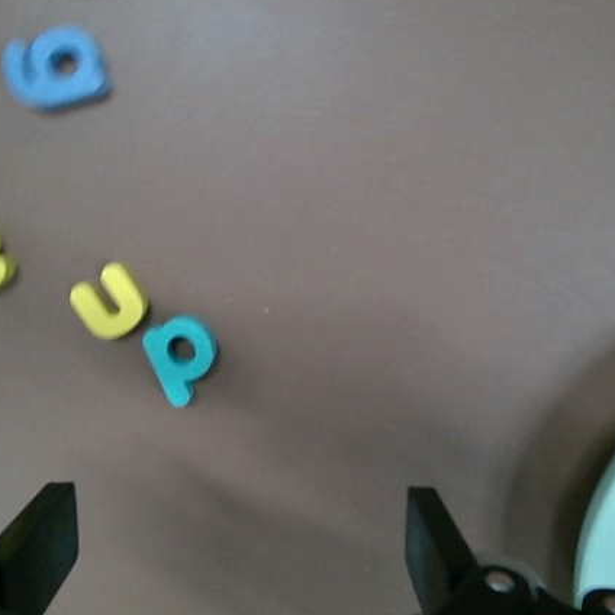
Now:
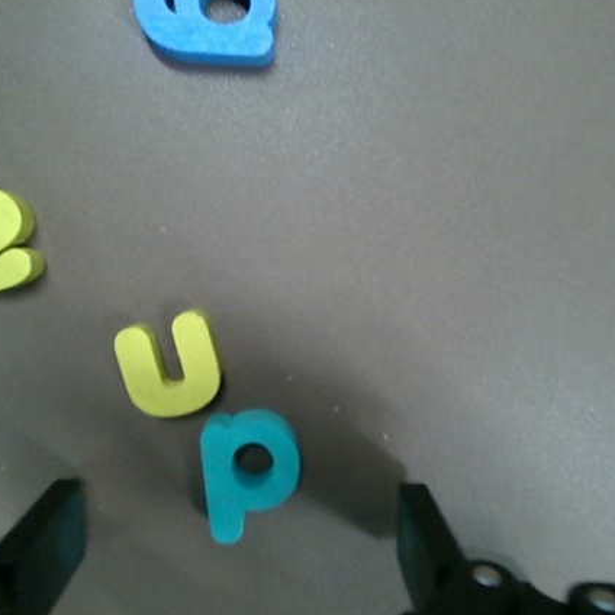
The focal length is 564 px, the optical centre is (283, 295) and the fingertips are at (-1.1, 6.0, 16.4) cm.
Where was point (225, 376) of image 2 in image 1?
[148, 299]
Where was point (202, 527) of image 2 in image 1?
[162, 399]
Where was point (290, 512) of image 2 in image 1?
[221, 378]
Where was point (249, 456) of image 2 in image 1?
[179, 346]
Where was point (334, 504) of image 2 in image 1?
[248, 365]
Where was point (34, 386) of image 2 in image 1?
[33, 343]
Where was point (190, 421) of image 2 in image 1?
[133, 335]
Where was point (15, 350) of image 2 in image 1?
[15, 324]
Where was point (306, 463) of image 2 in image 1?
[220, 341]
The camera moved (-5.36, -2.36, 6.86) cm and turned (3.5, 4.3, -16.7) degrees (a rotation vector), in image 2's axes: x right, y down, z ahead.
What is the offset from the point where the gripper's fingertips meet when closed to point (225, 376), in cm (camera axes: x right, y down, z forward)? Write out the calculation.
Match in image 1: (148, 299)
Lens distortion: small
With the camera's turn undone = (148, 299) rotated by (-3.5, -4.3, 16.7) degrees = (103, 287)
Disparity in x = 103 − 225 = -122 px
Pixels from centre = 103 − 283 = -180 px
Depth = (focal length × move right − pixels from centre × move ahead) ÷ disparity = (564 × (-5.36) − (-180) × 6.86) ÷ (-122) = (-3023.04 − (-1234.8)) ÷ (-122) = -1788.24 ÷ (-122) = 14.7 cm
Right of the camera = (x − centre x) × depth ÷ focal length = (225 − 283) × 14.7 ÷ 564 = -1.5 cm
Down from the camera = (y − centre y) × depth ÷ focal length = (376 − 295) × 14.7 ÷ 564 = 2.1 cm
Offset = (right, down, depth) − fingertips = (-1.5, 2.1, 14.7) − (-1.1, 6.0, 16.4) = (-0.4, -3.9, -1.7) cm
Would the fingertips close on that exact spot? no
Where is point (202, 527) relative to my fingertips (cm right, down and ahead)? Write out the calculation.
Match in image 1: (162, 399)
Lens distortion: small
With the camera's turn undone = (162, 399) rotated by (-3.5, -4.3, 16.7) degrees = (85, 390)
Disparity in y = 390 − 527 = -137 px
Pixels from centre = 390 − 295 = 95 px
Depth = (focal length × move down − pixels from centre × move ahead) ÷ disparity = (564 × (-2.36) − 95 × 6.86) ÷ (-137) = (-1331.04 − 651.7) ÷ (-137) = -1982.74 ÷ (-137) = 14.5 cm
Right of the camera = (x − centre x) × depth ÷ focal length = (202 − 283) × 14.5 ÷ 564 = -2.1 cm
Down from the camera = (y − centre y) × depth ÷ focal length = (527 − 295) × 14.5 ÷ 564 = 6.0 cm
Offset = (right, down, depth) − fingertips = (-2.1, 6.0, 14.5) − (-1.1, 6.0, 16.4) = (-1.0, 0.0, -1.9) cm
Would the fingertips close on that exact spot? yes
